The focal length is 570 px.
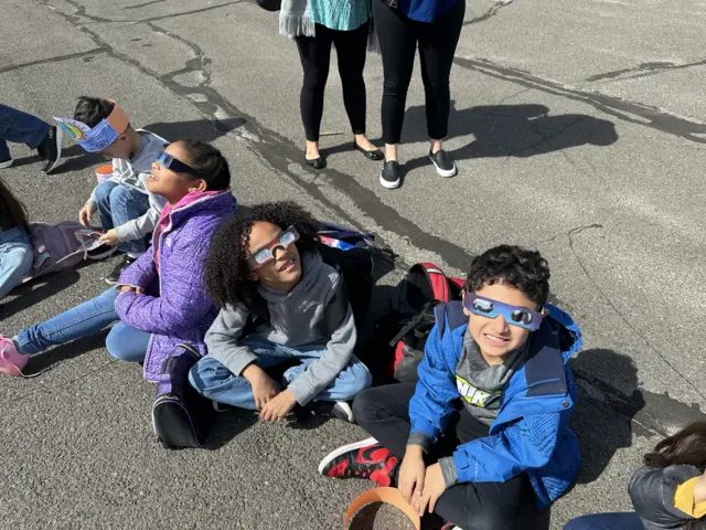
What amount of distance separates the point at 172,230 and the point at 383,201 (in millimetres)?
1791

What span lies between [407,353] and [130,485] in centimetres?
123

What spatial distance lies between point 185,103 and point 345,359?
13.6 ft

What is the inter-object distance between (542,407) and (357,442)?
78 centimetres

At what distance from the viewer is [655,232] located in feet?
11.2

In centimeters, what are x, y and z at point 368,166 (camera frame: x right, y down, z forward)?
(12, -76, 433)

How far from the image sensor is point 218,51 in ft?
22.4

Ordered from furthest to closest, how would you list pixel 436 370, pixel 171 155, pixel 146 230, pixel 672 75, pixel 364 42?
pixel 672 75, pixel 364 42, pixel 146 230, pixel 171 155, pixel 436 370

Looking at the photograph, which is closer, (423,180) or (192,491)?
(192,491)

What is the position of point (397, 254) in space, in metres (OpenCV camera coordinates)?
(0.27, -0.06, 3.38)

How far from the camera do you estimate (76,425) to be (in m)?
2.50

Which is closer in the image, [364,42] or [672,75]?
[364,42]

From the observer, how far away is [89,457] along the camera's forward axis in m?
2.36

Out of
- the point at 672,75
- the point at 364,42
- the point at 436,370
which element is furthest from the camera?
the point at 672,75

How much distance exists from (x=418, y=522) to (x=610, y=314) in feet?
5.05

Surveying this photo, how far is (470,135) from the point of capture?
466 cm

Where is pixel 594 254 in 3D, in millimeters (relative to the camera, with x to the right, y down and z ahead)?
(1393, -61, 3268)

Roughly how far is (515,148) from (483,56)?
2.18 m

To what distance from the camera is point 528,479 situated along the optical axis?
201 centimetres

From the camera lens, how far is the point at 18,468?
233 centimetres

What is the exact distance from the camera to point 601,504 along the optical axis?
6.79 ft

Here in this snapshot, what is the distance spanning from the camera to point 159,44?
23.4 feet

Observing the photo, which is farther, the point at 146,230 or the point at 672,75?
the point at 672,75
